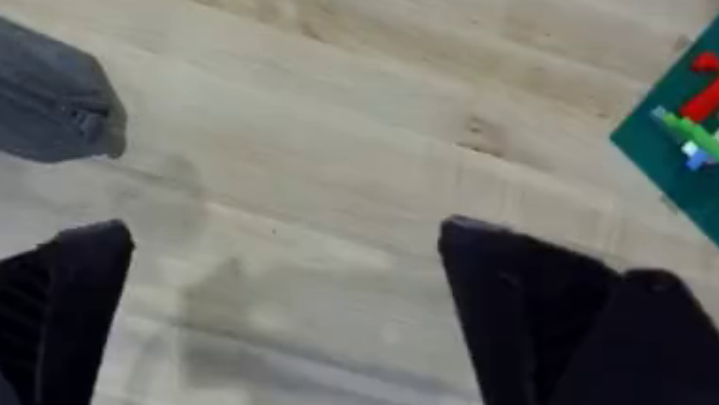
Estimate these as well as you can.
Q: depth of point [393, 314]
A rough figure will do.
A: Looks like 495 mm.
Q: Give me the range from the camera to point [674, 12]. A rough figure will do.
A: About 573 mm.
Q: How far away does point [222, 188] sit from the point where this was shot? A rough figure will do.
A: About 477 mm.
